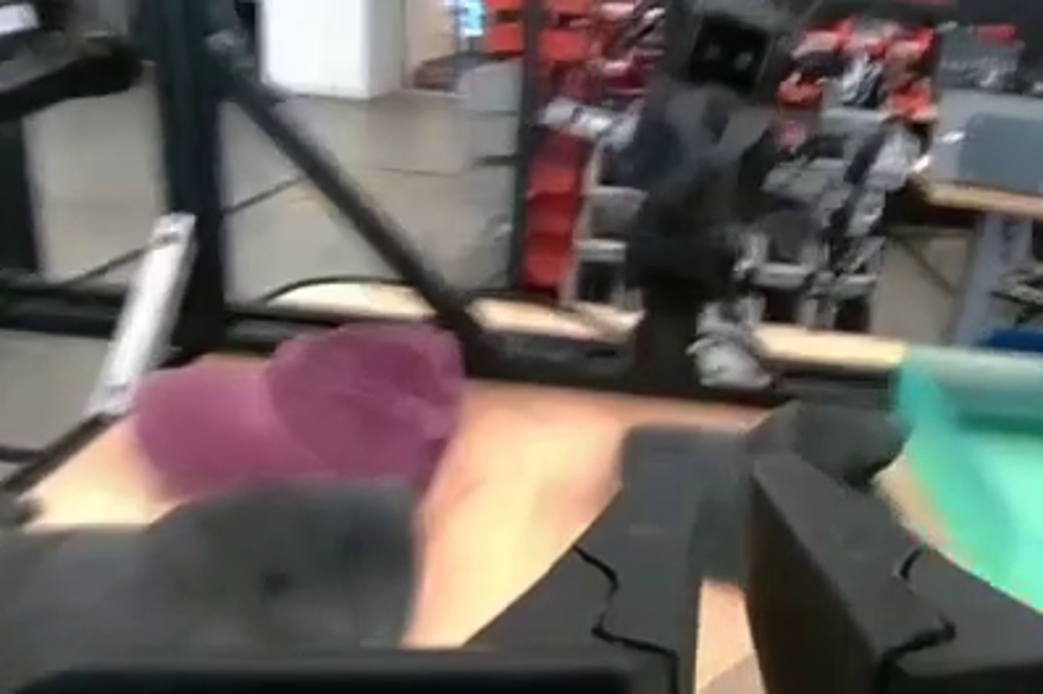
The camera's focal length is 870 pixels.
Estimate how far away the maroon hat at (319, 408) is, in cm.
50.6
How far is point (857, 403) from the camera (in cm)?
68.0
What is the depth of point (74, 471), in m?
0.499
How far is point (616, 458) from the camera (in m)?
0.582
